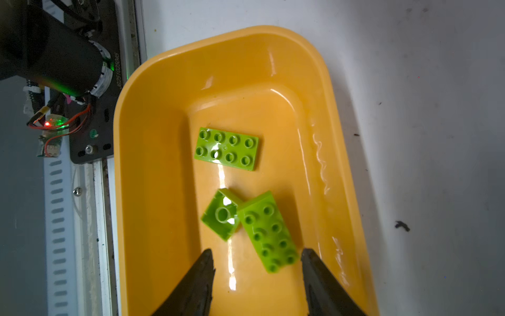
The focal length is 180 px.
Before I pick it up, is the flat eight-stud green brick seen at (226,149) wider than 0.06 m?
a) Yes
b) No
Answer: b)
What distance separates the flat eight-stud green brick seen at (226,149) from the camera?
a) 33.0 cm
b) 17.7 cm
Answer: b)
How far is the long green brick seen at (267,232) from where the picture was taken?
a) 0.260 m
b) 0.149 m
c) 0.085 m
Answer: b)
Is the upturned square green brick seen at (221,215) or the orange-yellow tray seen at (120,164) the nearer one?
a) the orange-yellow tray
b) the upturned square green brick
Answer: a)
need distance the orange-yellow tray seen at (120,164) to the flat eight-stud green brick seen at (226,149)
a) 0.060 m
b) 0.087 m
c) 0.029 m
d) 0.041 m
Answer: b)
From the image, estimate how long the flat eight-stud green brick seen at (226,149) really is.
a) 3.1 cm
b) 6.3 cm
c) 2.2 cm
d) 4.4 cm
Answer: b)
